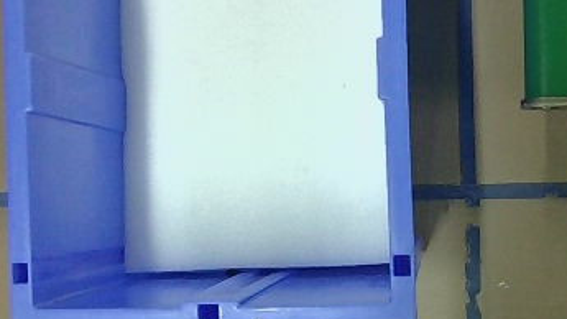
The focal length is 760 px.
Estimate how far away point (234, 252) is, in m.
0.47
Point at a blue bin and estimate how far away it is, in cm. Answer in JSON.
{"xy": [64, 91], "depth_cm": 41.1}
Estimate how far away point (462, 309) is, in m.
0.50
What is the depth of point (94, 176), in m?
0.44
